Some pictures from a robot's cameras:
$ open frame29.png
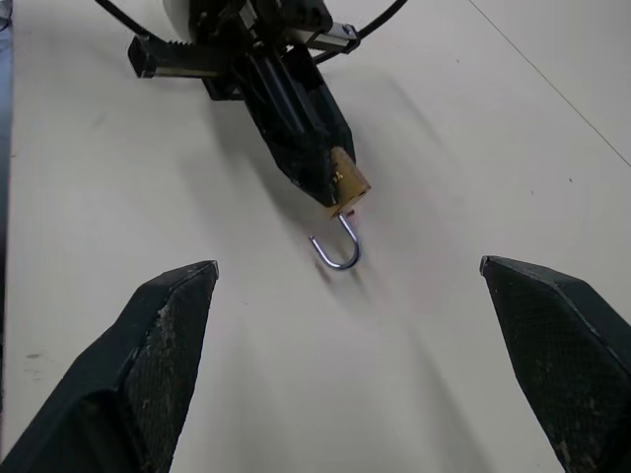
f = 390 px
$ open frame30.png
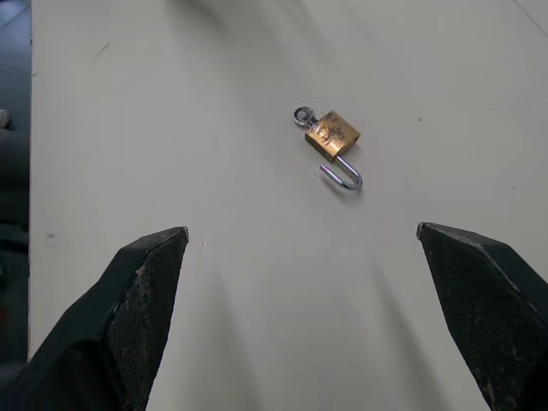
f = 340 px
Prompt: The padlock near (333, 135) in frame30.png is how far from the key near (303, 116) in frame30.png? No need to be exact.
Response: 25 millimeters

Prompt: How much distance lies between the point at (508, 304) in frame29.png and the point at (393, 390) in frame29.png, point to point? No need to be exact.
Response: 95 millimeters

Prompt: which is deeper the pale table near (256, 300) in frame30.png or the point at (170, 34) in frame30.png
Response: The point at (170, 34) in frame30.png

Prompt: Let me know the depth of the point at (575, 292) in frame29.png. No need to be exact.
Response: 72 millimeters

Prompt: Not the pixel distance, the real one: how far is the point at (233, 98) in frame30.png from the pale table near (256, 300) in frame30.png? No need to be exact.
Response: 125 millimeters

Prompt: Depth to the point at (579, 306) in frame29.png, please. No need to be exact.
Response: 69 millimeters

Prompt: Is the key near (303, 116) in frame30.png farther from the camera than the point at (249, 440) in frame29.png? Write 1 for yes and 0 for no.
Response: 1

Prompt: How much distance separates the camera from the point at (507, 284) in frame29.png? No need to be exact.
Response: 91 millimeters

